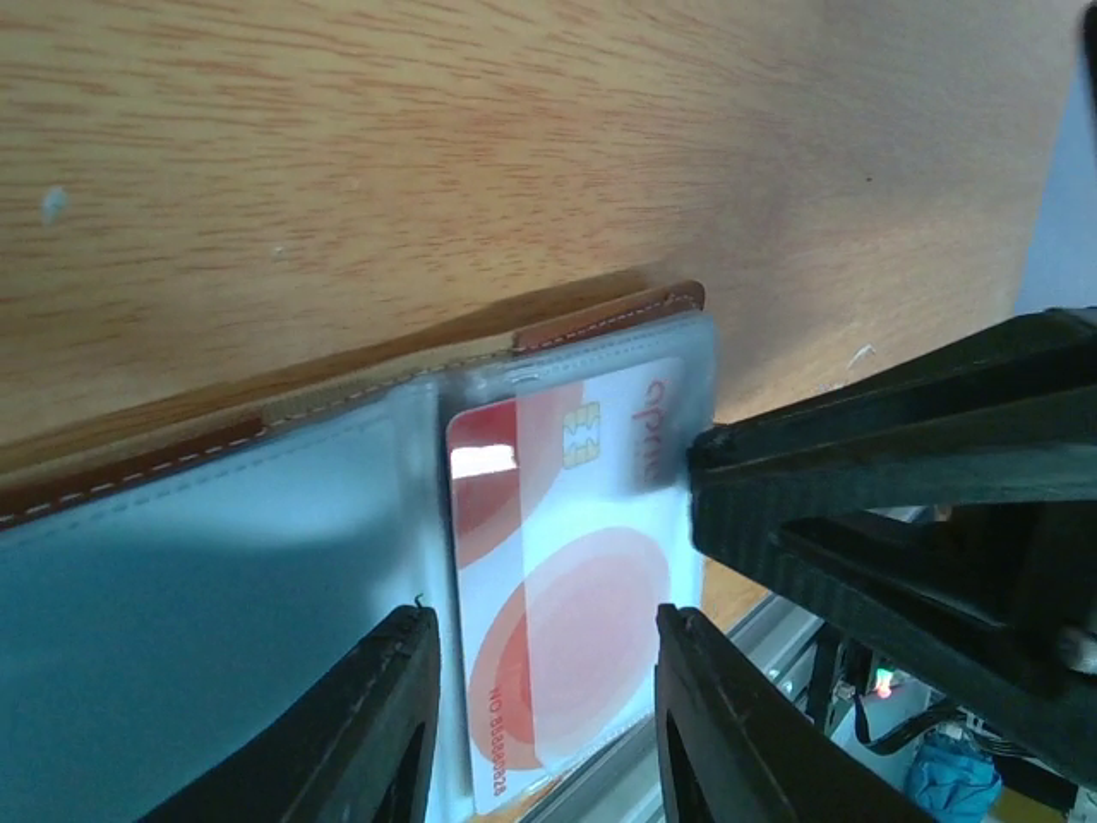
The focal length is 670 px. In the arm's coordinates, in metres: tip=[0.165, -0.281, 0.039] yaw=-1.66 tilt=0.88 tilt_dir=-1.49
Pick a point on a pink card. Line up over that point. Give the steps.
Pink card: pixel (569, 489)
Spot straight below the gripper: (442, 584)
Gap right in the image ≈ 0.027 m
Gap up in the image ≈ 0.008 m
Image right, in the arm's axes = (cos(yaw), sin(yaw)) = (cos(-1.66), sin(-1.66)) = (-0.089, -0.996)
Image up, in the arm's axes = (-sin(yaw), cos(yaw)) = (0.996, -0.089)
Move = gap right × image right + gap up × image up = 0.027 × (-0.089, -0.996) + 0.008 × (0.996, -0.089) = (0.006, -0.028) m
Goal = tip + move = (0.165, -0.281) + (0.006, -0.028) = (0.171, -0.309) m
Length of the move = √(0.006² + (-0.028)²) = 0.029 m
Lined up already (within 0.02 m)? 0.029 ≥ 0.02, so no
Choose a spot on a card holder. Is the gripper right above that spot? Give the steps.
Card holder: pixel (180, 599)
Spot straight below the gripper: (442, 584)
Gap right in the image ≈ -0.037 m
Gap up in the image ≈ 0.015 m (measured in the arm's xy plane; from this camera angle, the point appears below the landing spot)
Image right, in the arm's axes = (cos(yaw), sin(yaw)) = (cos(-1.66), sin(-1.66)) = (-0.089, -0.996)
Image up, in the arm's axes = (-sin(yaw), cos(yaw)) = (0.996, -0.089)
Move = gap right × image right + gap up × image up = -0.037 × (-0.089, -0.996) + 0.015 × (0.996, -0.089) = (0.018, 0.036) m
Goal = tip + move = (0.165, -0.281) + (0.018, 0.036) = (0.183, -0.245) m
Length of the move = √(0.018² + 0.036²) = 0.040 m
Lined up (within 0.02 m)? 0.040 ≥ 0.02, so no
